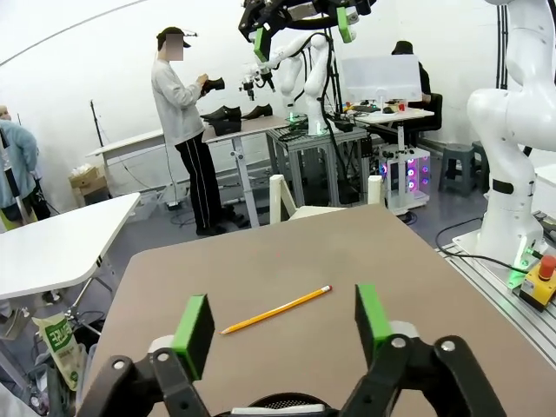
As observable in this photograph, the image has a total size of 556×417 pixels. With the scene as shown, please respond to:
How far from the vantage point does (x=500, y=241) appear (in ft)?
1.930

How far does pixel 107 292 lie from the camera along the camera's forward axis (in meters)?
2.163

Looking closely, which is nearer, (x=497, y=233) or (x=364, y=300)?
(x=364, y=300)

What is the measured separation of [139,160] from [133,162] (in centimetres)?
8.2

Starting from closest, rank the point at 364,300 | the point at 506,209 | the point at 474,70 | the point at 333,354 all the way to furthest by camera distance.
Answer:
the point at 364,300 → the point at 333,354 → the point at 506,209 → the point at 474,70

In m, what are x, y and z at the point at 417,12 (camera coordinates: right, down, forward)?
(1.593, -2.365, 2.887)

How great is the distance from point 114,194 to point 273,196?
315.4 cm

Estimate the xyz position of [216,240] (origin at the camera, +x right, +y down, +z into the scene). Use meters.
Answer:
(-0.142, 0.055, 0.691)

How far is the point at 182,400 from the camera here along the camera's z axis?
0.079 metres

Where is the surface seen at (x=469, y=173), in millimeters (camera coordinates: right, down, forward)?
(1684, -378, 2446)

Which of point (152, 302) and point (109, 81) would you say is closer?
point (152, 302)

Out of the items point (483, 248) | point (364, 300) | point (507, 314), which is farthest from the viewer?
point (483, 248)

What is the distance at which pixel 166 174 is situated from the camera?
3590mm

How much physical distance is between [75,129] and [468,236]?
4.266m

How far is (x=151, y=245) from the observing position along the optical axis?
8.846 feet

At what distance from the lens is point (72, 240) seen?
32.28 inches

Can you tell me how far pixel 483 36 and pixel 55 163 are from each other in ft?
17.137

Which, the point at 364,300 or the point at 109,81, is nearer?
the point at 364,300

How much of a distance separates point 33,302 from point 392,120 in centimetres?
340.1

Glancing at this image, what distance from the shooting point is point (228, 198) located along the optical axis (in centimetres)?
332.0

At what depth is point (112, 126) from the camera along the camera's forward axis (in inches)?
135.92

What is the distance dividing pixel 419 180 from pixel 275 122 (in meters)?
1.329

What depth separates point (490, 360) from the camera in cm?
29.6
